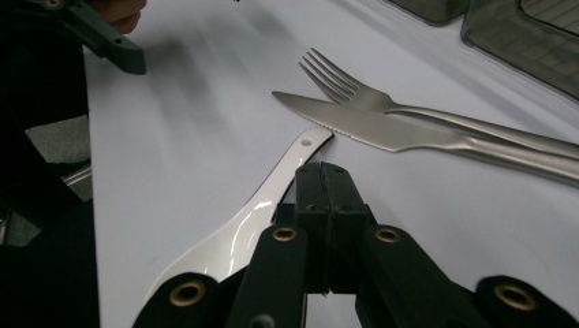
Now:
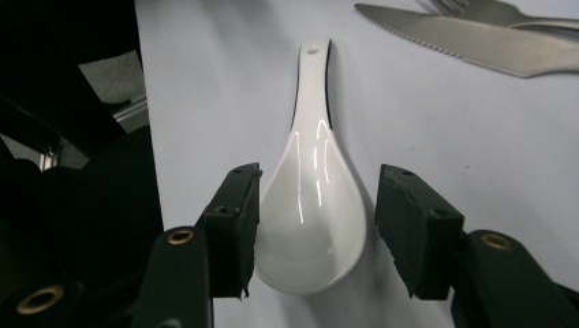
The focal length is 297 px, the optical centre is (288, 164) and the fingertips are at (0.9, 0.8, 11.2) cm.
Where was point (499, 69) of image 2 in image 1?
[376, 145]
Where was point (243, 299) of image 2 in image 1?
out of view
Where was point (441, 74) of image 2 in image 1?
[337, 150]
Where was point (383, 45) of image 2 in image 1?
[293, 126]
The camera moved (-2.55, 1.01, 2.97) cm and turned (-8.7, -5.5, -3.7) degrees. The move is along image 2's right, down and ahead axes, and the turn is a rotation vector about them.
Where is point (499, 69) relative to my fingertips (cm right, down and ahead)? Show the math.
In image 1: (376, 145)
Lens distortion: small
With the camera's turn undone = (376, 145) rotated by (8.7, 5.5, 3.7) degrees = (413, 104)
Disparity in x = 413 − 499 = -86 px
Pixels from centre = 413 − 288 = 125 px
Depth = (focal length × move right − pixels from centre × move ahead) ÷ disparity = (297 × (-2.55) − 125 × 2.97) ÷ (-86) = (-757.35 − 371.25) ÷ (-86) = -1128.6 ÷ (-86) = 13.1 cm
Right of the camera = (x − centre x) × depth ÷ focal length = (499 − 288) × 13.1 ÷ 297 = 9.3 cm
Down from the camera = (y − centre y) × depth ÷ focal length = (69 − 164) × 13.1 ÷ 297 = -4.2 cm
Offset = (right, down, depth) − fingertips = (9.3, -4.2, 13.1) − (0.9, 0.8, 11.2) = (8.4, -5.0, 1.9) cm
Between the fingers? no
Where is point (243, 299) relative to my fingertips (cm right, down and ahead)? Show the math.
In image 1: out of view, so can't triangulate
Estimated depth ≈ 11.7 cm
Right of the camera = (x − centre x) × depth ÷ focal length = (243 − 288) × 11.7 ÷ 297 = -1.8 cm
Down from the camera = (y − centre y) × depth ÷ focal length = (299 − 164) × 11.7 ÷ 297 = 5.3 cm
Offset = (right, down, depth) − fingertips = (-1.8, 5.3, 11.7) − (0.9, 0.8, 11.2) = (-2.7, 4.5, 0.5) cm
Between the fingers? no
